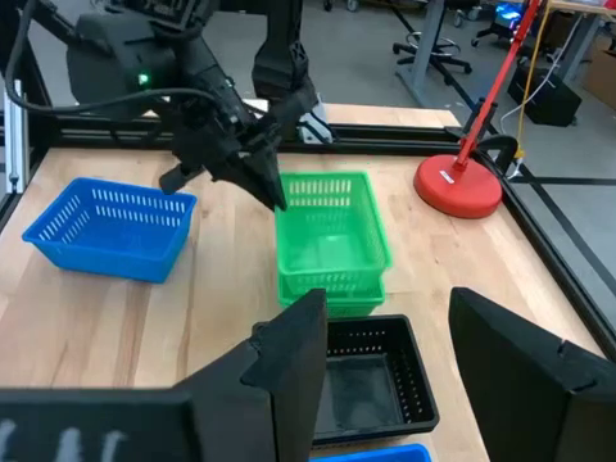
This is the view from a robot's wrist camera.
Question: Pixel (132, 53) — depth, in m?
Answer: 0.328

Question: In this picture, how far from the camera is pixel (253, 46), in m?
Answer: 3.048

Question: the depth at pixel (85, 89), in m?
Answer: 0.343

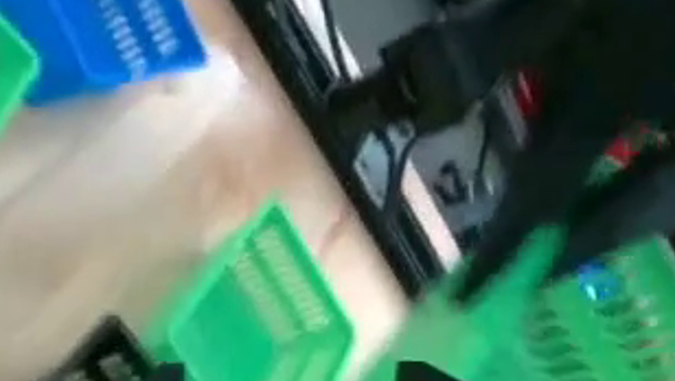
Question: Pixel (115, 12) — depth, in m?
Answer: 0.429

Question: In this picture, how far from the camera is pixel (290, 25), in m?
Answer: 0.642

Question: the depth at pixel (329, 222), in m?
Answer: 0.612

